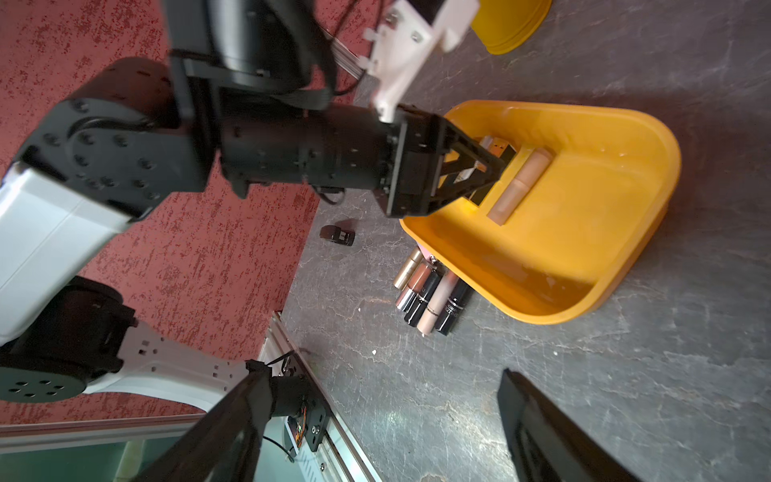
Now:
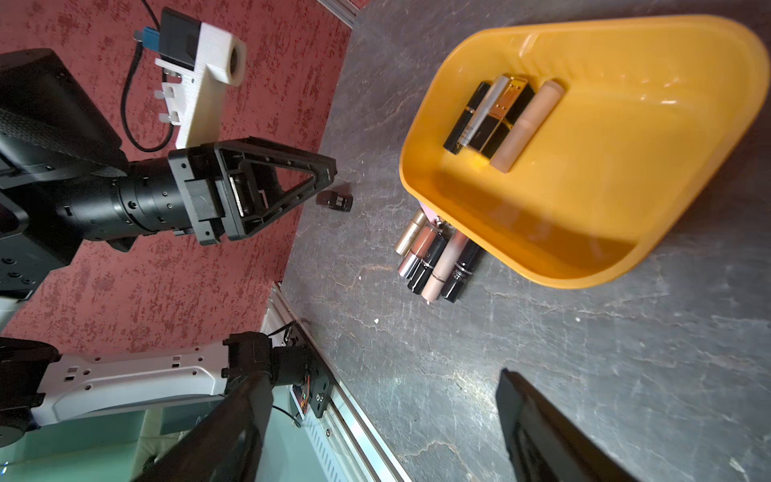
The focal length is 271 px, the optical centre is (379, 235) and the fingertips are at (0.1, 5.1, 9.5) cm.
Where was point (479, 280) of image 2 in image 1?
[469, 315]
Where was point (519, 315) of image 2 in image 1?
[505, 348]
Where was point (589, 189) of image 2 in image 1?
[563, 239]
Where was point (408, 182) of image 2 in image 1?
[406, 222]
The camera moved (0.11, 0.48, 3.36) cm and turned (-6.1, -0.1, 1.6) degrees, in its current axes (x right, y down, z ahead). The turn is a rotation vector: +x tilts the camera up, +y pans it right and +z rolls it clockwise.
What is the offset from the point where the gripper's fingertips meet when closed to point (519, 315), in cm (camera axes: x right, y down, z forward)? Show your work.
Same point in image 1: (505, 348)
Lens distortion: small
Corrected for the turn = (505, 348) rotated by (6.1, 0.1, -1.6) degrees = (504, 312)
Parallax in x = 504 - 519 = -15 px
Pixels from centre = 504 - 379 = 125 px
Depth = (focal length * move right - pixels from centre * move ahead) / parallax = (271 * 0.11 - 125 * 3.36) / (-15) = (29.81 - 420) / (-15) = -390.19 / (-15) = 26.0 cm
Right of the camera: about 13.4 cm
Down from the camera: about 7.1 cm
From the fingertips = (right, down, depth) - fingertips = (13.4, 7.1, 26.0) - (0.1, 5.1, 9.5) = (13.3, 2.0, 16.5) cm
Between the fingers? no
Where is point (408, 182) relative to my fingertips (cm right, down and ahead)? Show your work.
Same point in image 1: (406, 222)
Lens distortion: small, but non-square pixels can throw off triangulation
Depth by eye: about 31.5 cm
Right of the camera: about 3.4 cm
Down from the camera: about -5.8 cm
From the fingertips = (right, down, depth) - fingertips = (3.4, -5.8, 31.5) - (0.1, 5.1, 9.5) = (3.3, -10.9, 22.0) cm
Between the fingers? no
